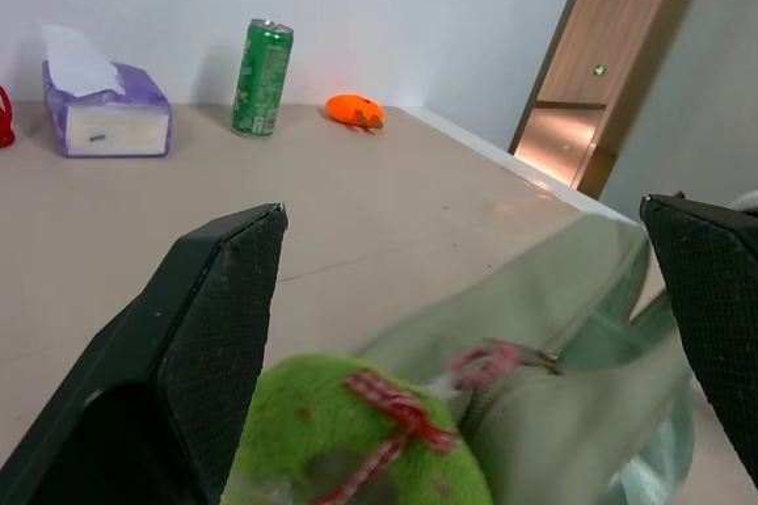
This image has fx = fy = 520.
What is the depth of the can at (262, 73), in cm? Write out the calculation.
True span ≈ 14.1 cm
Endpoints: (250, 136), (273, 21)
Apparent span = √((273 − 250)² + (136 − 21)²) = 117 px
Distance = focal length × true span ÷ apparent span = 520 × 14.1 ÷ 117 = 62.7 cm
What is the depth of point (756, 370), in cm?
6.9
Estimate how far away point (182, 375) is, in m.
0.062
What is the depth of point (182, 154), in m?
0.552
